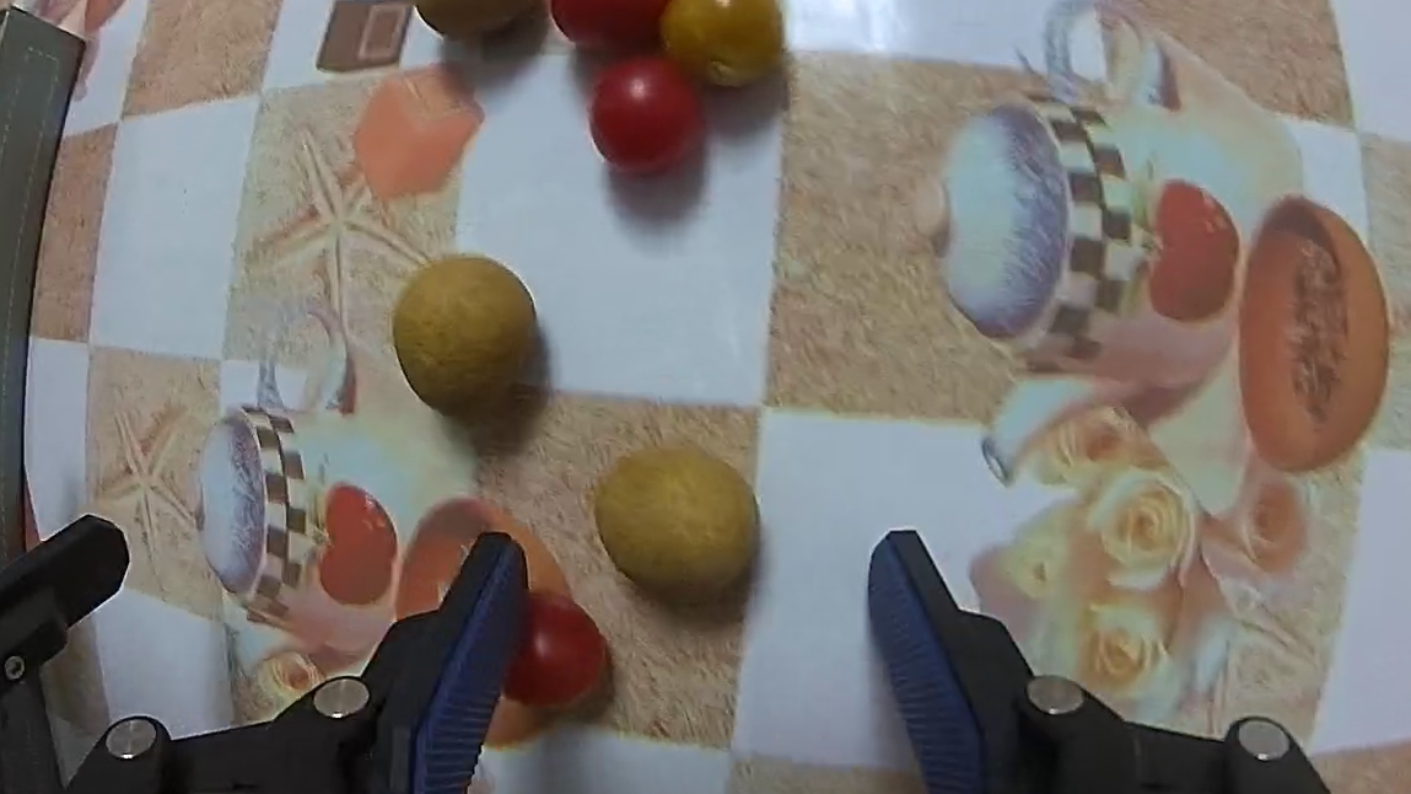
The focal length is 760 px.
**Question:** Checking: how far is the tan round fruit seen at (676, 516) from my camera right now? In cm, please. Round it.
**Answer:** 11 cm

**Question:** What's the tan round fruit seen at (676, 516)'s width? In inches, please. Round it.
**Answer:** 1 in

